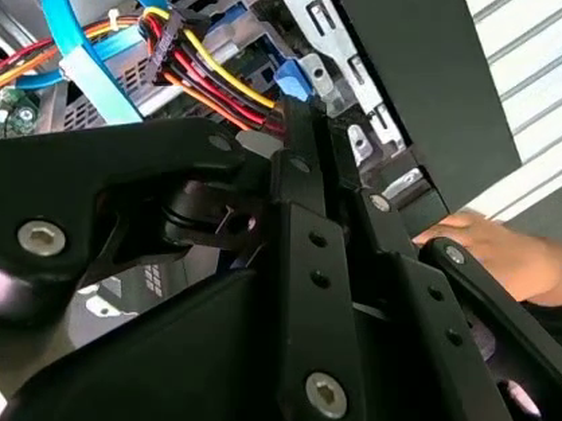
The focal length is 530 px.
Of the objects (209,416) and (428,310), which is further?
(428,310)

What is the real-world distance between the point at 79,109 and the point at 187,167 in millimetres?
137

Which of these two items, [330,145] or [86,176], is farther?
[330,145]

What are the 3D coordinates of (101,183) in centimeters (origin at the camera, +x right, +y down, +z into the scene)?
(-2.9, -0.4, 8.4)

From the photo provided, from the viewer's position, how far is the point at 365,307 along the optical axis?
0.098 metres

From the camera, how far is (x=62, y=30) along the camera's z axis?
0.423ft

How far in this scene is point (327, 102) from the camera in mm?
197

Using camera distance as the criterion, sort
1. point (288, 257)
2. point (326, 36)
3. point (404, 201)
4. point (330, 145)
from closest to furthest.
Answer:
point (288, 257)
point (330, 145)
point (326, 36)
point (404, 201)

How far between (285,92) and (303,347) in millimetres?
122

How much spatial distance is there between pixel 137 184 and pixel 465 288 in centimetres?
6.8

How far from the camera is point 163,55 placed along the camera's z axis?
0.159 m

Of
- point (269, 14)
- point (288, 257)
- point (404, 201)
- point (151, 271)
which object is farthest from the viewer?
point (151, 271)

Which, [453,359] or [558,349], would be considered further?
[558,349]

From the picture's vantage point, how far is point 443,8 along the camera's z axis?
0.163 meters

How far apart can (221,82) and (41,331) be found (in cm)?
10.3

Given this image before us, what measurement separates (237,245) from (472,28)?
0.113 metres

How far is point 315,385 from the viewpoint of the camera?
0.066 metres

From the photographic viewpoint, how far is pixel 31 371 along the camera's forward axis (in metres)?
0.066

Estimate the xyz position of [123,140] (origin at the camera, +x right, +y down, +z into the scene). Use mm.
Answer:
(-29, -13, 96)

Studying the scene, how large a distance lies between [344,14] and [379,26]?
1.1 centimetres

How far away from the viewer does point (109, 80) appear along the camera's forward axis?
131 millimetres

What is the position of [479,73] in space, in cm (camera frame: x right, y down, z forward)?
(6.9, -4.7, 18.2)

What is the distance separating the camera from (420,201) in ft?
0.695
